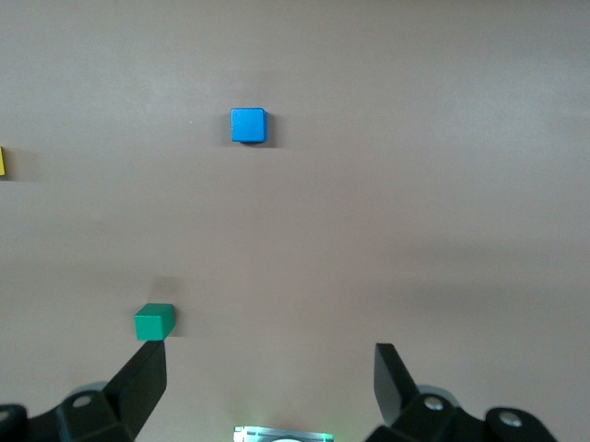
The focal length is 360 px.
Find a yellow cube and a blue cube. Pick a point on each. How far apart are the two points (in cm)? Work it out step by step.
Yellow cube: pixel (0, 162), depth ≈ 60.9 cm
Blue cube: pixel (247, 125), depth ≈ 53.5 cm
Difference in the image plane ≈ 43.9 cm
Depth difference = 60.9 − 53.5 = 7.4 cm
Straight-line distance = √(difference in the image plane² + depth difference²) = √(43.9² + 7.4²) = 44.5 cm
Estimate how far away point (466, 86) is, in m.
0.560
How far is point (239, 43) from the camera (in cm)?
56.1
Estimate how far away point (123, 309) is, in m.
0.667
